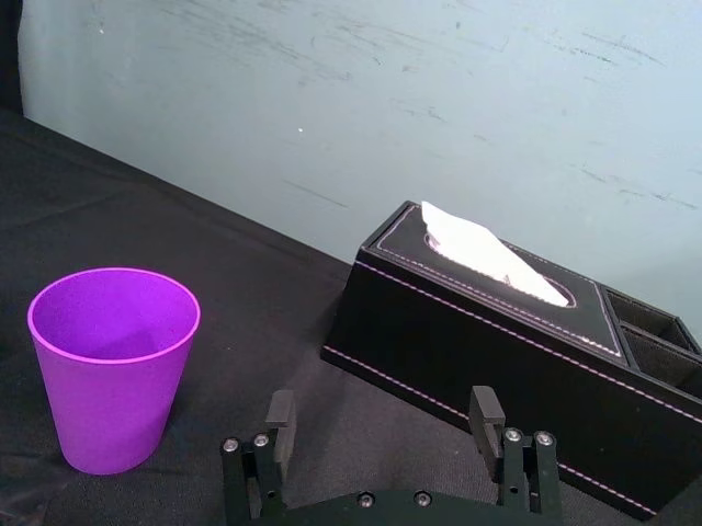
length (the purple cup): 9.4 centimeters
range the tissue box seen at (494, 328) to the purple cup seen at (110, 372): 20.1 centimeters
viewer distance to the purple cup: 15.6 centimeters
